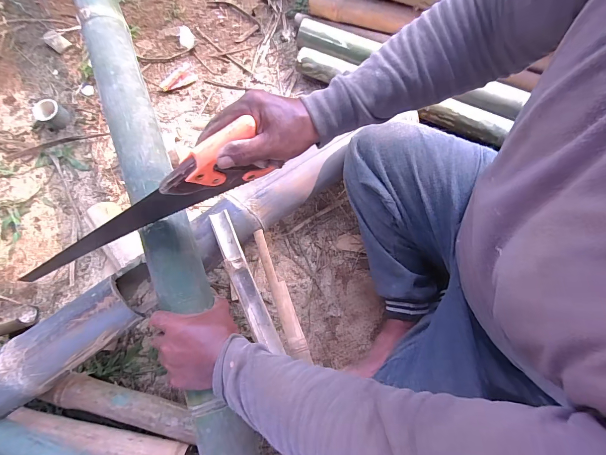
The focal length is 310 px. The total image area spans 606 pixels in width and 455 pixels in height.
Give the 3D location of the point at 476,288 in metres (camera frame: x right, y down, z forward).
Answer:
(0.193, 0.068, 0.340)

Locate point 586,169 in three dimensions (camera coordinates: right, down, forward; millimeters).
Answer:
(167, -34, 180)

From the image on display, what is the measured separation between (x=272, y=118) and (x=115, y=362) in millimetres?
588

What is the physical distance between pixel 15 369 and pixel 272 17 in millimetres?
936

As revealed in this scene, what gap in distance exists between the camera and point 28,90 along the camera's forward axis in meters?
0.813

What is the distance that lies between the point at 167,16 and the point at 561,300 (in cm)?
105.3

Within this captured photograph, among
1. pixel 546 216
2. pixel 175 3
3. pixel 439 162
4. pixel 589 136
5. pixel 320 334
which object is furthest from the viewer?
pixel 175 3

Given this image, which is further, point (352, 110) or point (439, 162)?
point (439, 162)

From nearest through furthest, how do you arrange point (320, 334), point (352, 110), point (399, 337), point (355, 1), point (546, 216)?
point (546, 216) → point (352, 110) → point (399, 337) → point (320, 334) → point (355, 1)

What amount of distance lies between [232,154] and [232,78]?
0.577 meters

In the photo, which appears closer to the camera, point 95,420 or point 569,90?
point 569,90

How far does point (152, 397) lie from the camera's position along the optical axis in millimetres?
559

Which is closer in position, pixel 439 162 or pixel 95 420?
pixel 439 162

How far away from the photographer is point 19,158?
0.756 m

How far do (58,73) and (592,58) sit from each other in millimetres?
1086

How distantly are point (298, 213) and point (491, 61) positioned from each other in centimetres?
45.7

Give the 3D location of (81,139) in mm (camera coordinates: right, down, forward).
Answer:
(-548, -217, 759)

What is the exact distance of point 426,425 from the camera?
0.634 ft

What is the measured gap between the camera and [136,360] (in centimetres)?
61.8

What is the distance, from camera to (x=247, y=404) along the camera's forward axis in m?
0.316

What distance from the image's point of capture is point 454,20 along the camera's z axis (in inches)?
11.76

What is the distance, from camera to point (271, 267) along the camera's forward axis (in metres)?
0.544

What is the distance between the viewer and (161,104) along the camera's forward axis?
0.777 metres
